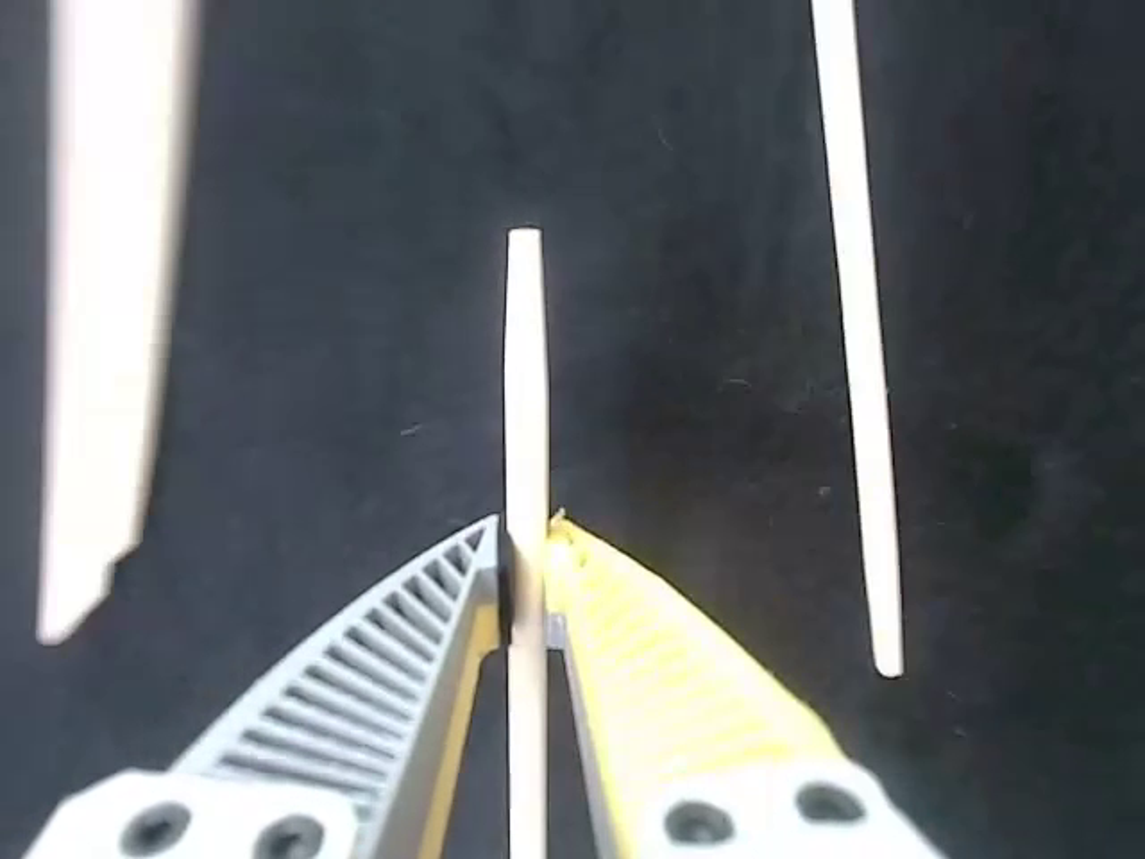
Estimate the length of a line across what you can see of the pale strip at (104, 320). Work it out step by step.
Real size ≈ 2.5 cm
Edge pixels: (49, 319), (167, 322)
Size in the image = √((167 − 49)² + (322 − 319)²) = 118 px
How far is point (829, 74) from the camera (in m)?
0.139
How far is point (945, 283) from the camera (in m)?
0.144
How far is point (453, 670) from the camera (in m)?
0.102
